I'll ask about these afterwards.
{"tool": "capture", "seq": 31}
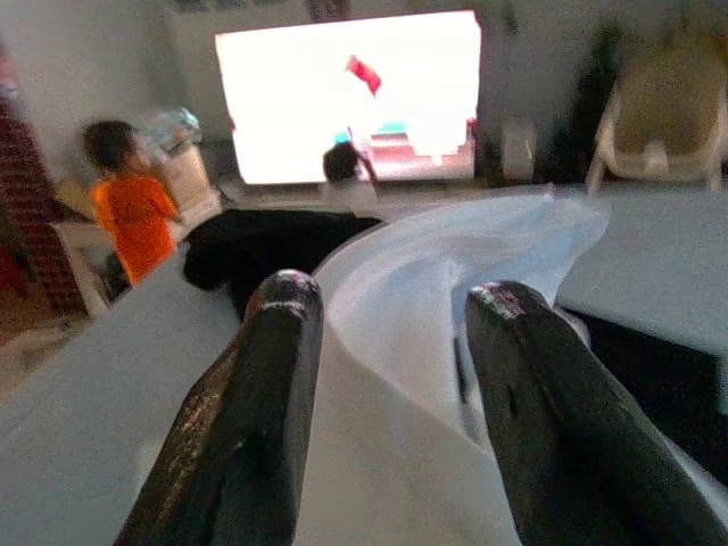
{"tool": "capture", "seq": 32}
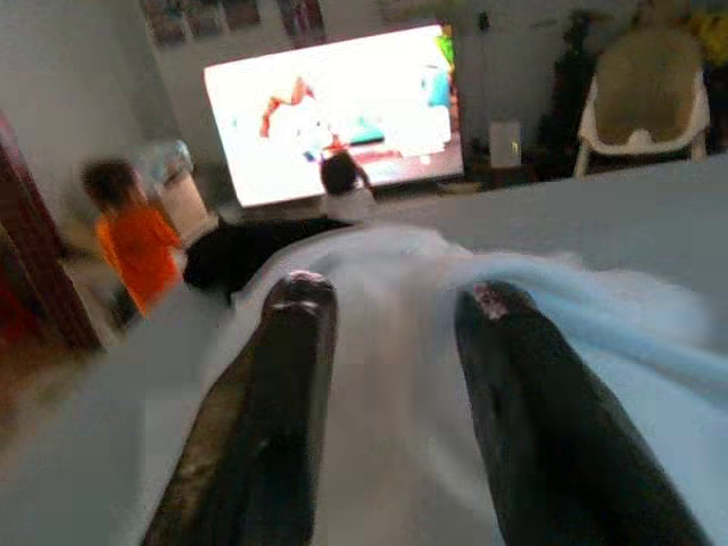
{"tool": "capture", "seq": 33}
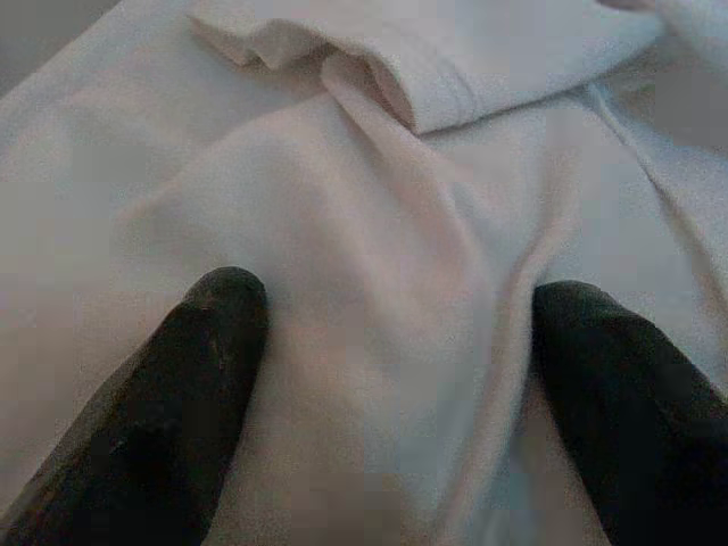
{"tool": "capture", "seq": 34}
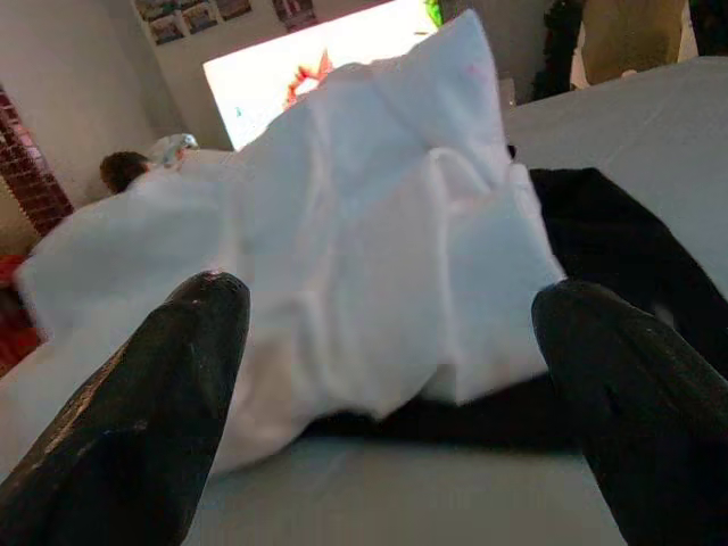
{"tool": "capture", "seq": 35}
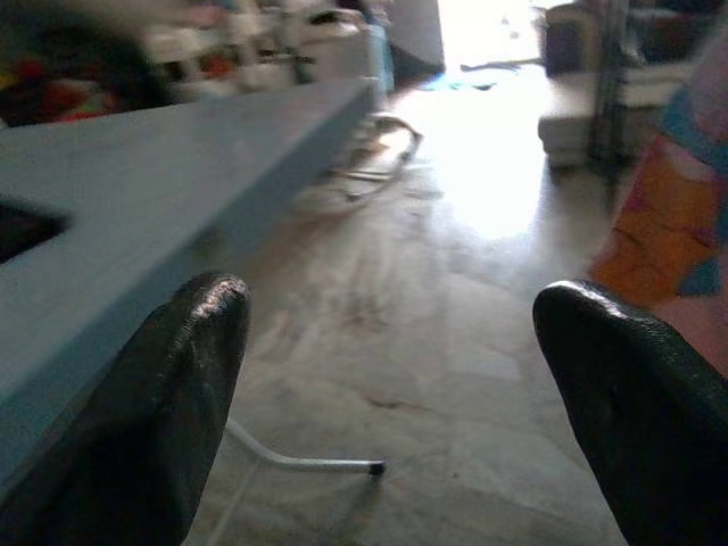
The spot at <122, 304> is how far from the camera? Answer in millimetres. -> 228 mm
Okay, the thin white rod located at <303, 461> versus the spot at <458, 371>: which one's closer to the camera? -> The thin white rod located at <303, 461>
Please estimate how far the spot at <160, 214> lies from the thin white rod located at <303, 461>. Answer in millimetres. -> 701 mm
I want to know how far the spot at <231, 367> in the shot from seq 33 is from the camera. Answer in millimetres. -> 75 mm
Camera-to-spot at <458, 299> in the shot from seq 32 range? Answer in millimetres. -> 99 mm
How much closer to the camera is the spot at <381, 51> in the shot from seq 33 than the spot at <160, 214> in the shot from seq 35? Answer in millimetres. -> 198 mm
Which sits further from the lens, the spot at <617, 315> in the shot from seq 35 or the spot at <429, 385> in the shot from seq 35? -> The spot at <429, 385> in the shot from seq 35
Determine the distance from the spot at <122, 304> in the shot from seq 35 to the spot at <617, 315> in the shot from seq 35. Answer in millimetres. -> 223 mm
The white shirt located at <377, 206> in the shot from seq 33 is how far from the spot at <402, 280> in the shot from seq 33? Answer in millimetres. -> 19 mm
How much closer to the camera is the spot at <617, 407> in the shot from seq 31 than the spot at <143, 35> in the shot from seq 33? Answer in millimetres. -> 82 mm
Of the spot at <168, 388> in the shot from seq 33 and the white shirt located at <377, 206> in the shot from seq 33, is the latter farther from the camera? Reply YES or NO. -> YES
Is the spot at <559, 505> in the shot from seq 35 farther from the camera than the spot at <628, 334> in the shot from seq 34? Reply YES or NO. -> YES
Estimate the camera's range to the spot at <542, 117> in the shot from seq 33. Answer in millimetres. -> 110 mm
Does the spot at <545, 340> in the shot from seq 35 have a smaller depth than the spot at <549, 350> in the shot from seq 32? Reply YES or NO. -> NO
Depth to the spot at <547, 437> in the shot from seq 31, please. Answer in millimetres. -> 64 mm
